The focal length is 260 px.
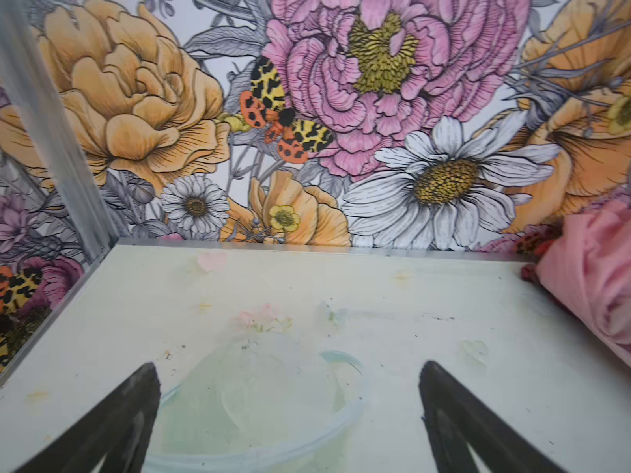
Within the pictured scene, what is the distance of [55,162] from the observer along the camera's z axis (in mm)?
378

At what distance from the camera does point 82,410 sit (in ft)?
0.895

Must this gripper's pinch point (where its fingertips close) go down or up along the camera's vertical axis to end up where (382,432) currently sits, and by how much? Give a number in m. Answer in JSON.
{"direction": "down", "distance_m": 0.146}

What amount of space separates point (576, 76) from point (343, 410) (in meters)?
0.516

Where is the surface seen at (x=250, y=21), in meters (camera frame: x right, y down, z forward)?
(-0.086, -0.261, 0.331)

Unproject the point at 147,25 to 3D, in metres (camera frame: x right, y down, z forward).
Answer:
(-0.221, -0.260, 0.322)

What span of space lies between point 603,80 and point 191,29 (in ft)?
1.859

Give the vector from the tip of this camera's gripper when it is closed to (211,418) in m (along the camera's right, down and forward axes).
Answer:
(-0.104, 0.136, 0.189)

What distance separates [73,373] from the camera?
298mm

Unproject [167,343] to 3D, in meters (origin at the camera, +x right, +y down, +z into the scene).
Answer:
(-0.197, 0.133, 0.339)

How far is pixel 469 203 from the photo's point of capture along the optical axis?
19.83 inches

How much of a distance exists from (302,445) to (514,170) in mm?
495

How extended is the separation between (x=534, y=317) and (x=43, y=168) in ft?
2.546

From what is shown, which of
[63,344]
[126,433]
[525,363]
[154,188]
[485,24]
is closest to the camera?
[126,433]

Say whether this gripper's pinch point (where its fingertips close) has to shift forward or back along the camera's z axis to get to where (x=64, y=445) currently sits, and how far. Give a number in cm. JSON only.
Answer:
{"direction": "back", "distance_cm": 3.8}

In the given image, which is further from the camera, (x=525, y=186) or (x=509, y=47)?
(x=525, y=186)

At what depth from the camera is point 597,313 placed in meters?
0.362

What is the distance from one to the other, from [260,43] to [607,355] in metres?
0.608

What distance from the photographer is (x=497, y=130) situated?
1.416 ft

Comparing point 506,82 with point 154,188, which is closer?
point 506,82

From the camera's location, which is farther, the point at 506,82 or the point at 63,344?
the point at 506,82

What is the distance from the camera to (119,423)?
0.226ft

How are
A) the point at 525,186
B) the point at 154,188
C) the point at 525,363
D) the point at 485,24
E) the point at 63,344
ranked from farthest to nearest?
1. the point at 525,186
2. the point at 154,188
3. the point at 525,363
4. the point at 485,24
5. the point at 63,344

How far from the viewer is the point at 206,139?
0.411m

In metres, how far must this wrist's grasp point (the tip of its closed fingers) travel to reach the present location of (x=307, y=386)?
0.254

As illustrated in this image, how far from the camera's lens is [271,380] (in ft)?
1.050

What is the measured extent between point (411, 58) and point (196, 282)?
1.454 ft
